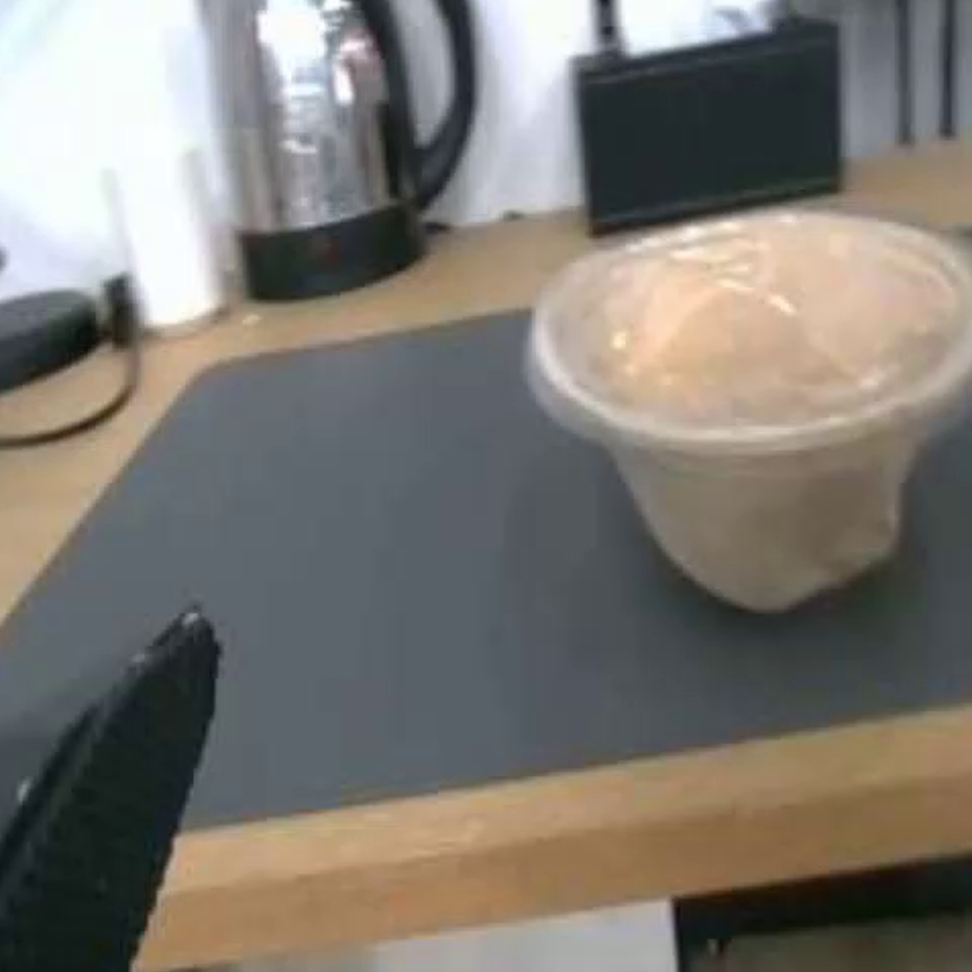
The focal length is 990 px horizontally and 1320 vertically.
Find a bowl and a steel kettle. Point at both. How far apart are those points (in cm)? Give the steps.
Bowl: at (763, 363), depth ≈ 37.9 cm
Steel kettle: at (335, 176), depth ≈ 71.8 cm
Offset in the image plane ≈ 27.0 cm
Depth offset = 71.8 − 37.9 = 33.9 cm
Straight-line distance = √(offset in the image plane² + depth offset²) = √(27.0² + 33.9²) = 43.3 cm
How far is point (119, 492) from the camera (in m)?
0.471
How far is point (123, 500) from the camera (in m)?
0.460
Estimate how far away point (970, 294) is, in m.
0.313
